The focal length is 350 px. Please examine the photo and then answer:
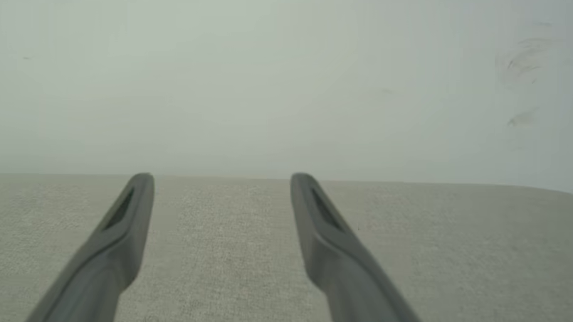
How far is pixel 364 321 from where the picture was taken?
0.069 meters

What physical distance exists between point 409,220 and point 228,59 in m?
0.383

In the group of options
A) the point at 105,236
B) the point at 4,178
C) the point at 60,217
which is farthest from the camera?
the point at 4,178

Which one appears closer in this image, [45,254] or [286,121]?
[45,254]

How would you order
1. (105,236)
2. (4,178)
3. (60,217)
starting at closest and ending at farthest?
(105,236) < (60,217) < (4,178)

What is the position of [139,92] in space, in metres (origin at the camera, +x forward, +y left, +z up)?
(0.613, 0.272, 0.129)

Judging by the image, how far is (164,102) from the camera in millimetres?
620

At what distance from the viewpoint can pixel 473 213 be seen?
0.398 metres

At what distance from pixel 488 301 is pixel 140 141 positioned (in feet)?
1.940

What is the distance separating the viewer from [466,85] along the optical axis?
599 millimetres

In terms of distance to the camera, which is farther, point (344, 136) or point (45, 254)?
point (344, 136)

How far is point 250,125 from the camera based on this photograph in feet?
2.086

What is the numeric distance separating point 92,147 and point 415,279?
63.2 cm

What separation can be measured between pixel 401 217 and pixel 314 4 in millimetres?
353

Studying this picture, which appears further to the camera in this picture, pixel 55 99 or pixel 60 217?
pixel 55 99

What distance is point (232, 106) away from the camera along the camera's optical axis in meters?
0.621

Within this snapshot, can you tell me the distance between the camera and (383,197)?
1.403 ft

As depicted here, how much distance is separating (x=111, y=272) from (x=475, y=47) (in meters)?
0.627

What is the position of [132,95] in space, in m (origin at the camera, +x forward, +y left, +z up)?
(0.616, 0.287, 0.125)

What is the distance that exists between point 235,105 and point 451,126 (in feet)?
1.187

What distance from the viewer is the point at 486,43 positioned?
1.881 ft

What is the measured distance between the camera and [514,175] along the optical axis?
66.0cm

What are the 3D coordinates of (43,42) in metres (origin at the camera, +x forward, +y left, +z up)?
(0.577, 0.450, 0.225)
